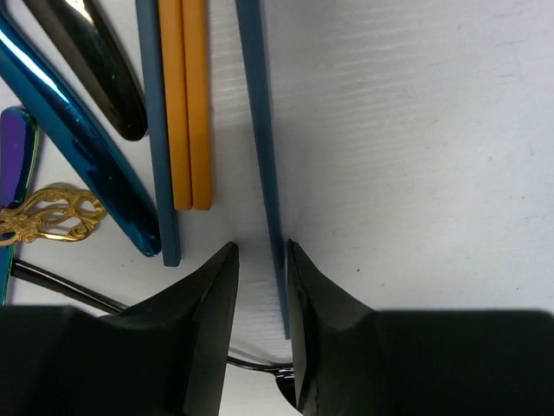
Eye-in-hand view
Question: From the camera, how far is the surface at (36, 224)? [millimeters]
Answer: 137 mm

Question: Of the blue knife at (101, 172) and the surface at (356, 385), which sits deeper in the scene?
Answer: the blue knife at (101, 172)

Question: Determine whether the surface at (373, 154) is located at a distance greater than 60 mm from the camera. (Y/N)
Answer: Y

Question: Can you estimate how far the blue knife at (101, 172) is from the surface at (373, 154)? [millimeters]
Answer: 100 mm

